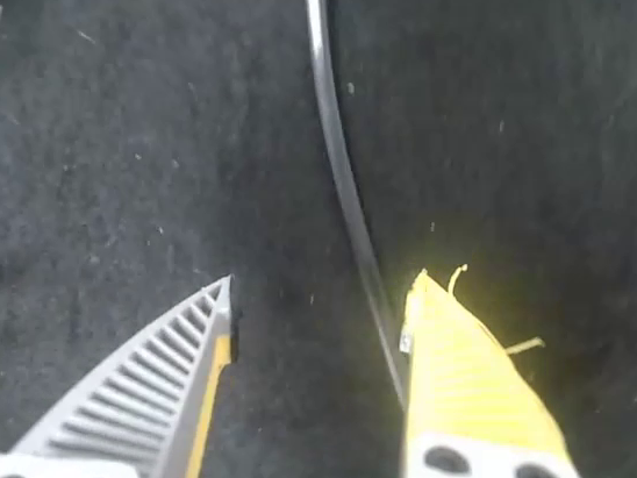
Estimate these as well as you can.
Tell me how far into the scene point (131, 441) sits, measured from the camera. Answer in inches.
3.2 in
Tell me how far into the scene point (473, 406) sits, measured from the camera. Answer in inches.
3.6 in
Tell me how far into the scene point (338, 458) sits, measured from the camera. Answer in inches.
6.1 in
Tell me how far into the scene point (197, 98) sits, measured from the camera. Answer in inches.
5.3 in
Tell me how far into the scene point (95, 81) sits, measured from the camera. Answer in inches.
5.1 in
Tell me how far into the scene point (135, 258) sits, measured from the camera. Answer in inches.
5.5 in
